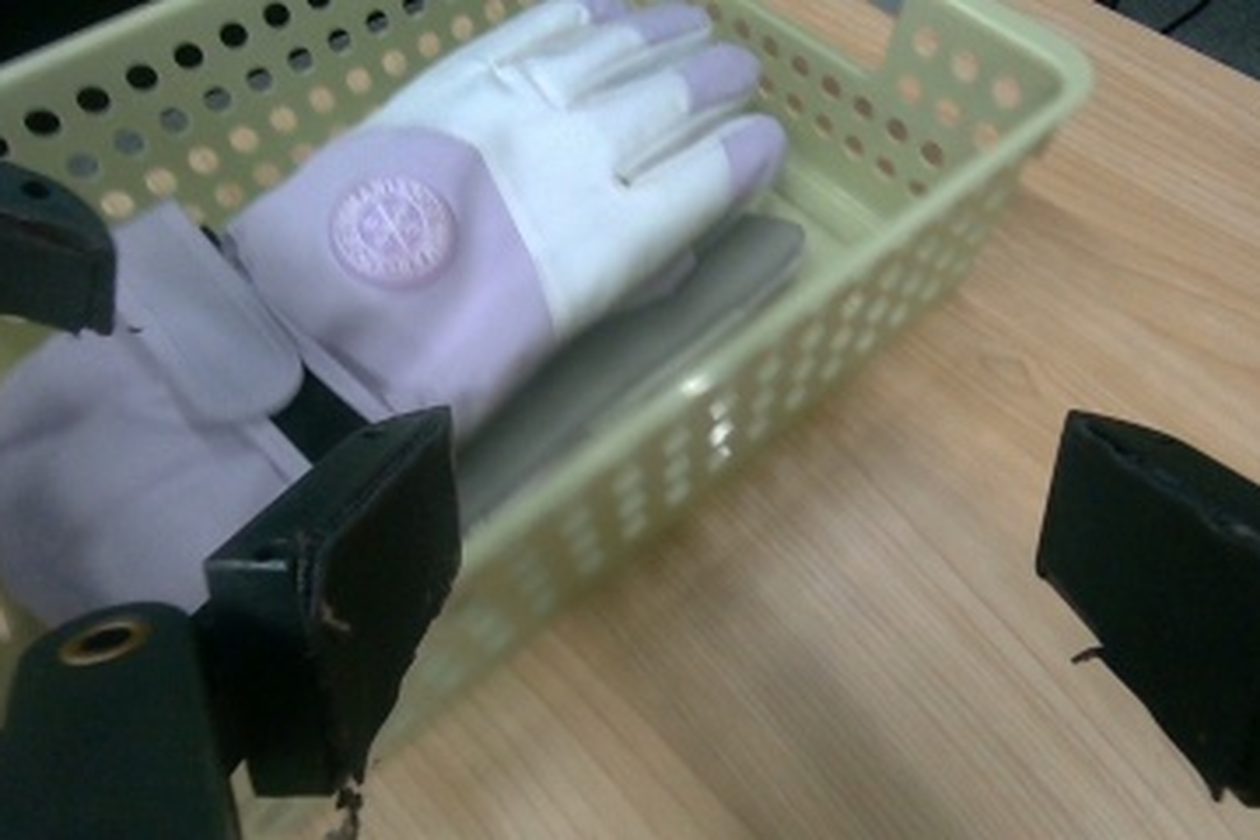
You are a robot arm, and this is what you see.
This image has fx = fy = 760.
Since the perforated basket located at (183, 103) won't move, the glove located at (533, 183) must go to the left in the image to meet it.
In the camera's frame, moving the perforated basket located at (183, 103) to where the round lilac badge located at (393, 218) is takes 86 mm right, 51 mm down and 51 mm back.
